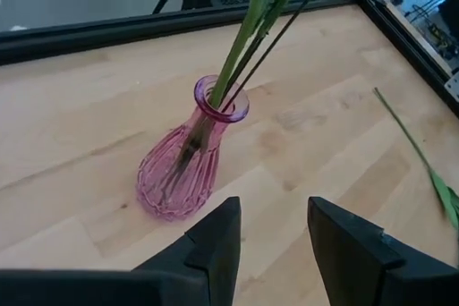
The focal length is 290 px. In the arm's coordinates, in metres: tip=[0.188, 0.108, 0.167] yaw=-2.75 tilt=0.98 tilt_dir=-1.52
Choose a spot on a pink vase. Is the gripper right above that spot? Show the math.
Pink vase: pixel (178, 165)
Spot straight below the gripper: (167, 286)
Offset right in the image ≈ -0.018 m (measured in the arm's xy plane; from this camera angle, the point appears right of the landing spot)
Offset up in the image ≈ 0.076 m
Image right, in the arm's axes = (cos(yaw), sin(yaw)) = (cos(-2.75), sin(-2.75)) = (-0.924, -0.382)
Image up, in the arm's axes = (-sin(yaw), cos(yaw)) = (0.382, -0.924)
Move = offset right × image right + offset up × image up = -0.018 × (-0.924, -0.382) + 0.076 × (0.382, -0.924) = (0.046, -0.063) m
New position = tip + move = (0.188, 0.108) + (0.046, -0.063) = (0.234, 0.045) m
Distance to move = √(0.046² + (-0.063)²) = 0.078 m
Lined up (within 0.02 m)? 0.078 ≥ 0.02, so no
